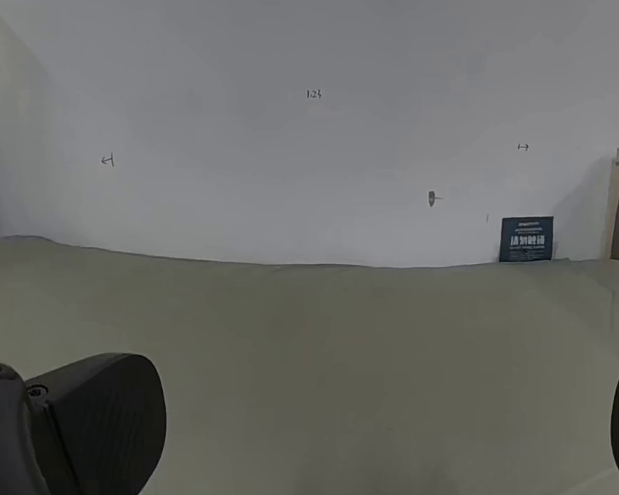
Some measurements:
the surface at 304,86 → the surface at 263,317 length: 607 millimetres
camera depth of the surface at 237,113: 1066 millimetres
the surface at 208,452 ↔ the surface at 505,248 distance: 990 millimetres
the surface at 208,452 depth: 483 millimetres
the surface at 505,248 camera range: 1115 millimetres
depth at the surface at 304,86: 1024 millimetres
